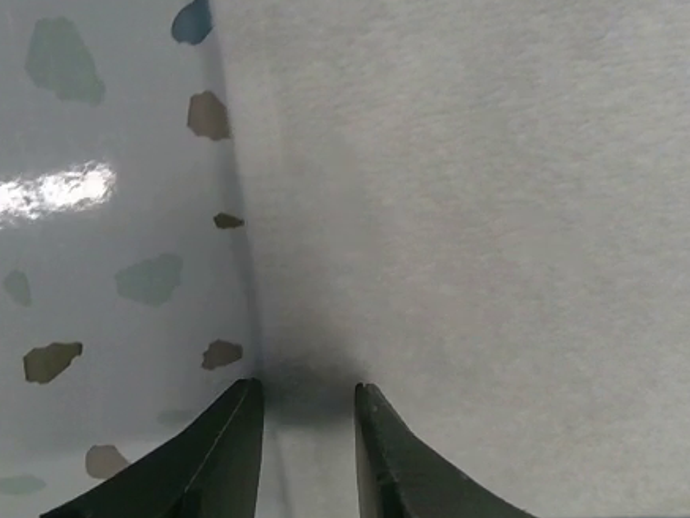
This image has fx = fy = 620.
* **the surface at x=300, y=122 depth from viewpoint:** 12 cm
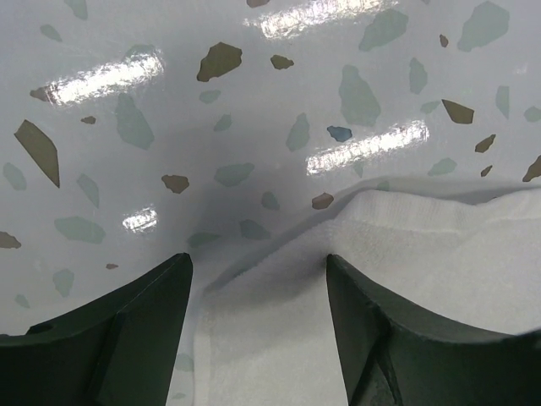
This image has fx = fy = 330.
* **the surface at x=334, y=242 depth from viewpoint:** 16 cm
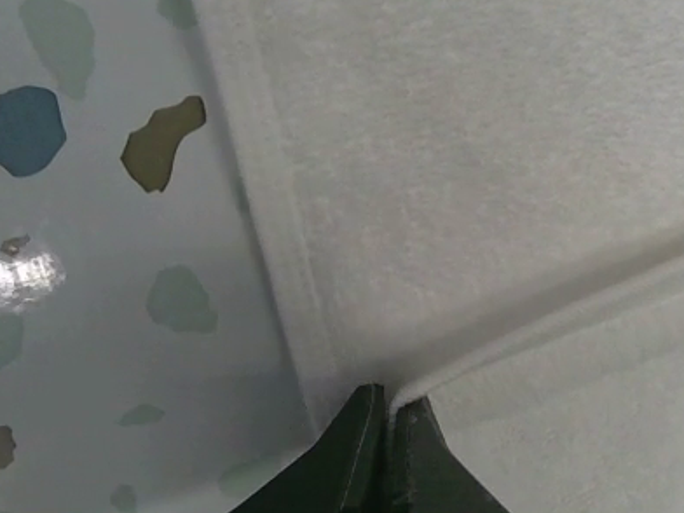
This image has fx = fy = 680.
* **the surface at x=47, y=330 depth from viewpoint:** 14 cm
